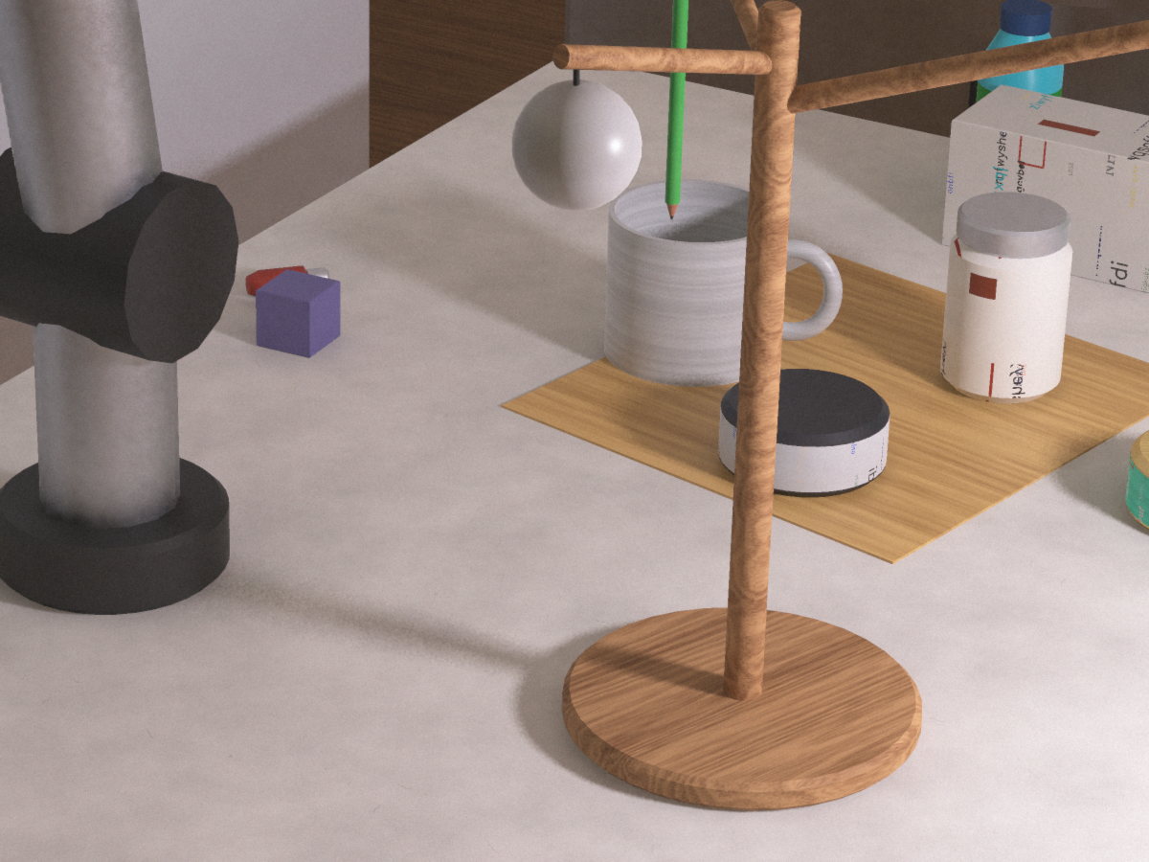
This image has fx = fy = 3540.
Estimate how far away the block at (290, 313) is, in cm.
191.9
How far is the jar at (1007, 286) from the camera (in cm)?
186.2
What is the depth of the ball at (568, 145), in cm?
134.5
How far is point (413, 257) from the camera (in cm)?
202.2
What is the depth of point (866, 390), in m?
1.791
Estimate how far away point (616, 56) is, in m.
1.365
